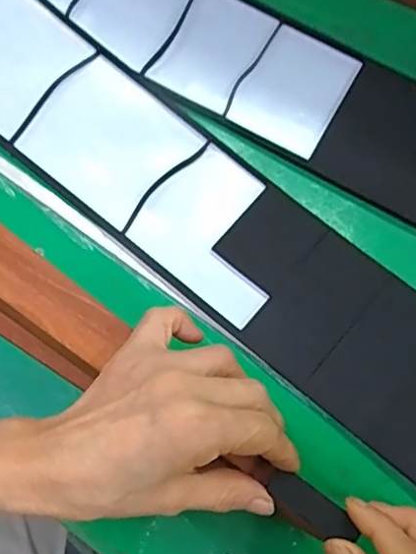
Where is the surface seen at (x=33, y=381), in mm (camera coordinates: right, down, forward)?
(-109, 65, 337)

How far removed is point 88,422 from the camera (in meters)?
0.233

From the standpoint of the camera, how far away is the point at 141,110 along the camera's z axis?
1.315ft

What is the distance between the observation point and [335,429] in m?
0.348

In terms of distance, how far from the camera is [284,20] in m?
0.443

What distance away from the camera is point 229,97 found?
0.415 meters

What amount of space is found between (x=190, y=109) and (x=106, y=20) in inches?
3.81

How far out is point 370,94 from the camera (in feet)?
1.402

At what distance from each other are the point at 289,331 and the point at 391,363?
64mm

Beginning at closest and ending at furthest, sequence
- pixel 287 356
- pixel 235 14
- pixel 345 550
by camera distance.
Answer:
pixel 345 550 → pixel 287 356 → pixel 235 14

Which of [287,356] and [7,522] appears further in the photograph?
[7,522]

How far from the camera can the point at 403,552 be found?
241mm

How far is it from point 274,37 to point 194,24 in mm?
57

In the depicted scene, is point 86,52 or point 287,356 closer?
point 287,356

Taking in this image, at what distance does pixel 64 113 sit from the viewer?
39.4cm

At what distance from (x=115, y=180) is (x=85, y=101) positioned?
0.061 metres

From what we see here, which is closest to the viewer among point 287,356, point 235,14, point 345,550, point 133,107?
point 345,550

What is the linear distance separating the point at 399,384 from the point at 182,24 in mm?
286

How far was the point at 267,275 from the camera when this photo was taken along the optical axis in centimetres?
37.0

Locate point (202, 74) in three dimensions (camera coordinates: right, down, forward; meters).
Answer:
(-0.007, -0.137, 0.420)

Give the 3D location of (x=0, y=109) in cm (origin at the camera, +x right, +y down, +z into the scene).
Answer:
(-14.0, -11.0, 38.3)

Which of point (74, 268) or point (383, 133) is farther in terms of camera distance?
point (383, 133)

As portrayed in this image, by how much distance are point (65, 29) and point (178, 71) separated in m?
0.085
